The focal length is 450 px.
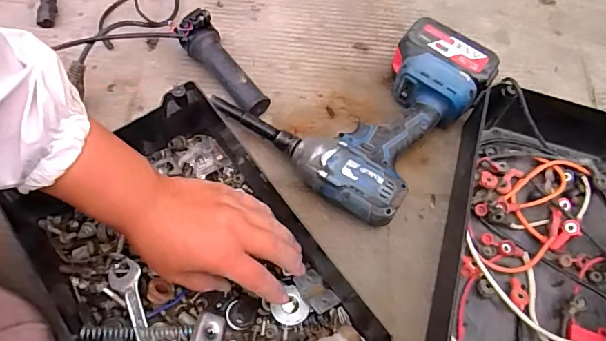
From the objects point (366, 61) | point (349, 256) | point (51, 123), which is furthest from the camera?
point (366, 61)

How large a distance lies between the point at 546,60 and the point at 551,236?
26.8cm

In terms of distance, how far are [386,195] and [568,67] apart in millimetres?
365

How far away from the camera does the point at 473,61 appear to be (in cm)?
51.5

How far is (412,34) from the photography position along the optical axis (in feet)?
1.74

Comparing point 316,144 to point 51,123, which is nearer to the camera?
point 51,123

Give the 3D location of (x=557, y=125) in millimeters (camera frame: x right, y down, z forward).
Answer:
(300, -53, 527)

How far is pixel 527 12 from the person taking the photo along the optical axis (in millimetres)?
657

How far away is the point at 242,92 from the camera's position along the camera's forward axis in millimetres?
523

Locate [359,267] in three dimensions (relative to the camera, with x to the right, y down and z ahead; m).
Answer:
(0.061, 0.105, 0.483)

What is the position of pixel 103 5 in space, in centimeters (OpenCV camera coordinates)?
(-26.8, -22.3, 60.2)

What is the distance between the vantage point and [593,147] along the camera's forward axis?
0.54m

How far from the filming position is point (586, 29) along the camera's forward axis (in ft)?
2.12

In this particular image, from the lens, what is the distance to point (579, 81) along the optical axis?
61.0 centimetres

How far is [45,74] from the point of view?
0.929 ft

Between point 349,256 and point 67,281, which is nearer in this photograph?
point 67,281

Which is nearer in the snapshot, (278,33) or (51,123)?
(51,123)

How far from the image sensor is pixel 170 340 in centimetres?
41.4

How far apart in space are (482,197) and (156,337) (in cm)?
37.5

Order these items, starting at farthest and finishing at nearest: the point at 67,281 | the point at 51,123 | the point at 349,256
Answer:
1. the point at 349,256
2. the point at 67,281
3. the point at 51,123

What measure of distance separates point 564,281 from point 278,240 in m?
0.33

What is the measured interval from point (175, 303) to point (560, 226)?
1.363 ft

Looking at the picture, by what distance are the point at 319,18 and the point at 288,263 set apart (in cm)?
37.5
